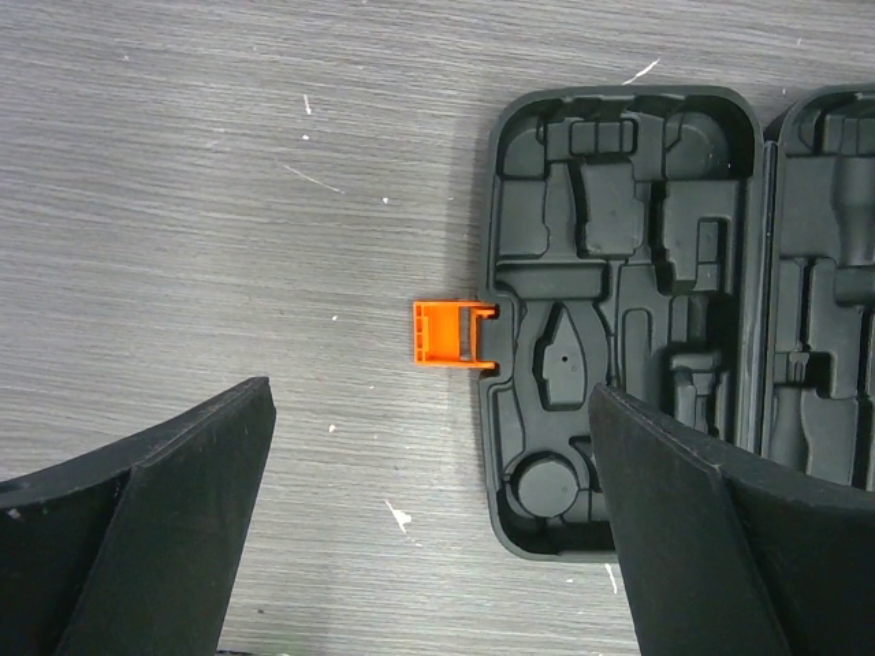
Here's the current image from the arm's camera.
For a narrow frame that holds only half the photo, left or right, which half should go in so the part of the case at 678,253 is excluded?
left
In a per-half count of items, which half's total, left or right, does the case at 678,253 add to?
right
